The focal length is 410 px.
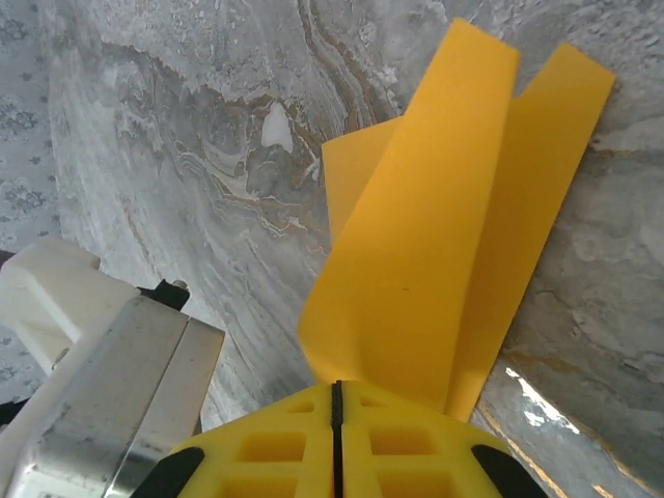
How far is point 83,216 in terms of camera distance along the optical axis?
45.0 cm

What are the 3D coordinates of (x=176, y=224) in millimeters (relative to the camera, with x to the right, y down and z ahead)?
(-96, -15, 247)

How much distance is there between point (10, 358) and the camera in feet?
2.155

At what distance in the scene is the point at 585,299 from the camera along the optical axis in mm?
84

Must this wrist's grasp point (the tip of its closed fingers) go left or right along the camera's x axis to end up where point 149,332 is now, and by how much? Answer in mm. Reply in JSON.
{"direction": "left", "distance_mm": 40}

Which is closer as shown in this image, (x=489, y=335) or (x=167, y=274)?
(x=489, y=335)

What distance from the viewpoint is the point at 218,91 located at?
188 mm

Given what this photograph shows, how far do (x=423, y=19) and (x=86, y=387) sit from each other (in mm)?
112

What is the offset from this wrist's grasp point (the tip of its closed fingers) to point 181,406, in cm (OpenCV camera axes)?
(-3.0, -0.6, -1.7)

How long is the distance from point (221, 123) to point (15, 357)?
70.8 centimetres

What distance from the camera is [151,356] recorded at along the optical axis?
0.267 feet

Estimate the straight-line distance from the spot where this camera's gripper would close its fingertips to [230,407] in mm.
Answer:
152

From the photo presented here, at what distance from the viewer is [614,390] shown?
3.24 inches

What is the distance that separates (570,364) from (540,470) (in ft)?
0.096

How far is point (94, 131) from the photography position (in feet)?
1.200

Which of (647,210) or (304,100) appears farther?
(304,100)

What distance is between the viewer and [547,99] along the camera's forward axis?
0.082 meters

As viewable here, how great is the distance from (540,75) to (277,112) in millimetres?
98

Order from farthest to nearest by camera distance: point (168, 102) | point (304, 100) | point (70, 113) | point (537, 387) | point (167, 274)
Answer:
point (70, 113) > point (167, 274) > point (168, 102) > point (304, 100) > point (537, 387)

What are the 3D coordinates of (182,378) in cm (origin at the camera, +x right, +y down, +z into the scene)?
(-3.1, 2.6, 8.1)

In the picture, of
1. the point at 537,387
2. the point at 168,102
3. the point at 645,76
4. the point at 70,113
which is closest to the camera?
the point at 645,76

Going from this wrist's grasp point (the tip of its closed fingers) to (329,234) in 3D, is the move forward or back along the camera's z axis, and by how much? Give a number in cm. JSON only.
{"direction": "forward", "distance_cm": 4.9}

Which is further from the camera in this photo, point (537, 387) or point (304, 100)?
point (304, 100)

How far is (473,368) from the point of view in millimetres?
100

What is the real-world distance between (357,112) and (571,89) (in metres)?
0.062

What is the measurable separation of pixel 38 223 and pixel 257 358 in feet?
1.968

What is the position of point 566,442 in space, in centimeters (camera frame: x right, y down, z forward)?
(5.3, 4.4, 9.1)
